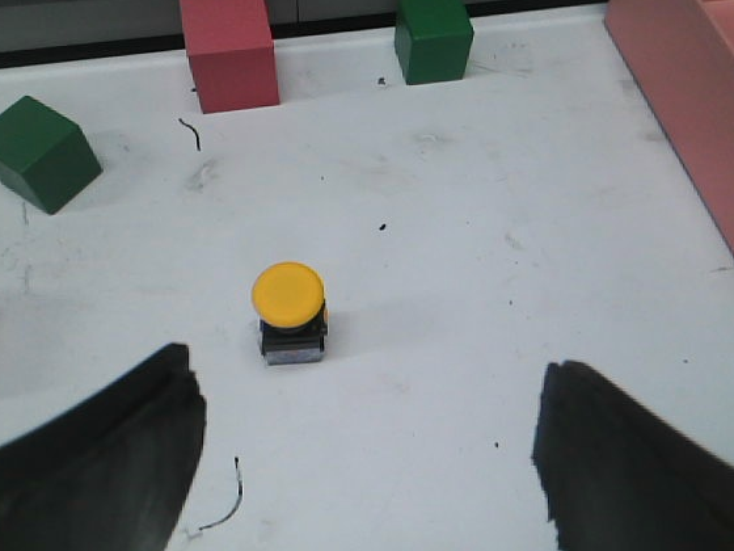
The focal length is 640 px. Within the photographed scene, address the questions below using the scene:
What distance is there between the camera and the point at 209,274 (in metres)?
0.424

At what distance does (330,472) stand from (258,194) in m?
0.197

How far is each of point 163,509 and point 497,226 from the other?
0.381 m

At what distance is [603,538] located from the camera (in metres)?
0.093

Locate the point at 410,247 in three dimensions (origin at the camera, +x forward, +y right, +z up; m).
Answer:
(0.441, 0.030, 0.019)

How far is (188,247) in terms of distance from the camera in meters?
0.433

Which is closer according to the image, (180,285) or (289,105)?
(180,285)

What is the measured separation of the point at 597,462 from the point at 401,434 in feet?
0.962

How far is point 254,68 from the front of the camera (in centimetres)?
45.5

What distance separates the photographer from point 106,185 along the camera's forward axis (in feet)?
1.487

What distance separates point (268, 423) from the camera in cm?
38.1

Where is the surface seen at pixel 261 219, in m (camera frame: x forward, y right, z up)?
(0.446, -0.073, 0.039)

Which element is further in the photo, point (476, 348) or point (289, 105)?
point (289, 105)

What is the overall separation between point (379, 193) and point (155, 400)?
0.377m

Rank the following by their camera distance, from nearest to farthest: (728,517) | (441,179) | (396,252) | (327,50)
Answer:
(728,517) → (396,252) → (441,179) → (327,50)

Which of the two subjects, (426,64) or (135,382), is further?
(426,64)

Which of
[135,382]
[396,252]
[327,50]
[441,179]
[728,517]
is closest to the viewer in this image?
[728,517]

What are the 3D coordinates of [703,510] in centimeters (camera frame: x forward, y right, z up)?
(7.3, 3.8, -2.6)

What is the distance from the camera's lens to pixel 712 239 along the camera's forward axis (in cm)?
45.4

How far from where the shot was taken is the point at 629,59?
518 mm

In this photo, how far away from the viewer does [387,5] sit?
0.527 meters

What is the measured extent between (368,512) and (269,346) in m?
0.106

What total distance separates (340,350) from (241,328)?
63 mm
